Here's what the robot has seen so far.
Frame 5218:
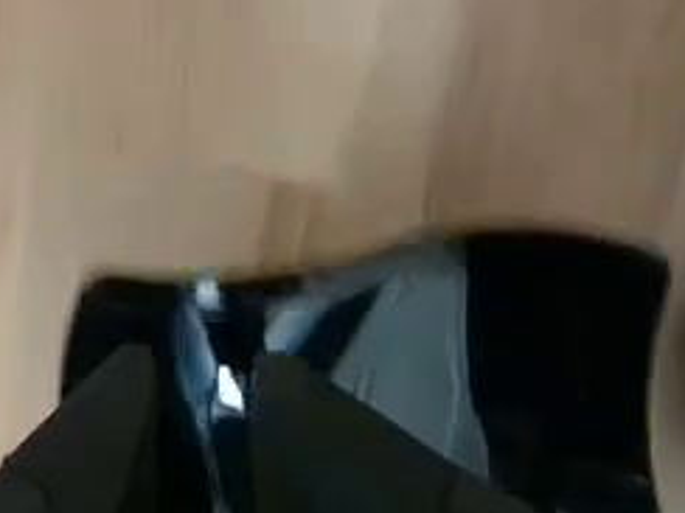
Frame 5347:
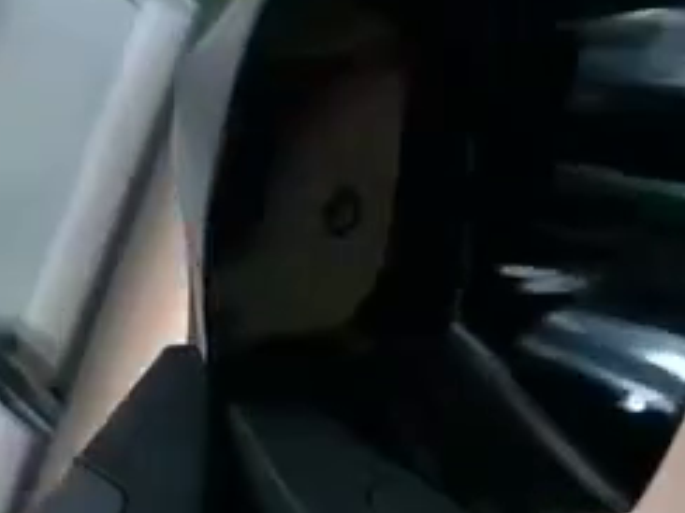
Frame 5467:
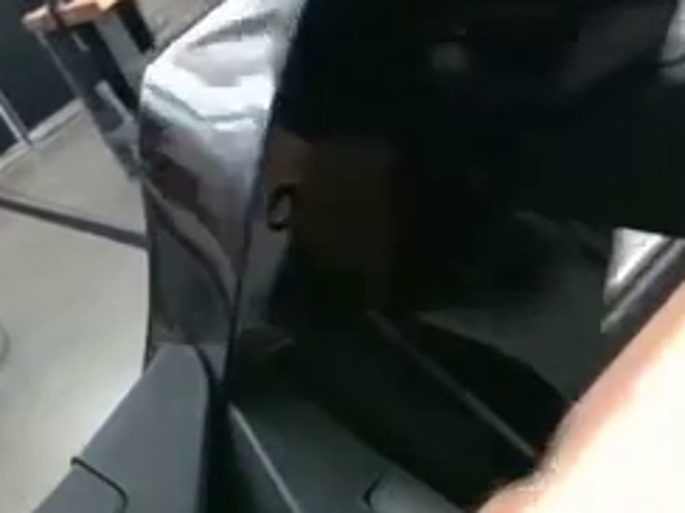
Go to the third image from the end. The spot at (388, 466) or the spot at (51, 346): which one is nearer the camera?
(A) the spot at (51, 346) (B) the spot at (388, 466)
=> B
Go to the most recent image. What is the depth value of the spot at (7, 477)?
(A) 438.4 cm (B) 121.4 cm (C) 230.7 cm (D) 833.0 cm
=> C
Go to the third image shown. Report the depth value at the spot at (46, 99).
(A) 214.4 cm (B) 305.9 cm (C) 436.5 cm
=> C
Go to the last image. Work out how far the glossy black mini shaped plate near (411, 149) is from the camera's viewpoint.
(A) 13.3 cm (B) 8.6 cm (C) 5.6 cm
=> A
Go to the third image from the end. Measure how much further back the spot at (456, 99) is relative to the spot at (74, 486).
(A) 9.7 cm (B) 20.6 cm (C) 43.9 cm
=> A
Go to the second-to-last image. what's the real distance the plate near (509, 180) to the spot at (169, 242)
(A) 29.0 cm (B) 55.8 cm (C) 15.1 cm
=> A
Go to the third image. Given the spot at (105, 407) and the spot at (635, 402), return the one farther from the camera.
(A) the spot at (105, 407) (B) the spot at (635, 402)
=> A
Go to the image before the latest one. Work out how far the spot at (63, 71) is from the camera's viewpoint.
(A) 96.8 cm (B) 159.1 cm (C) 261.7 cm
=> B
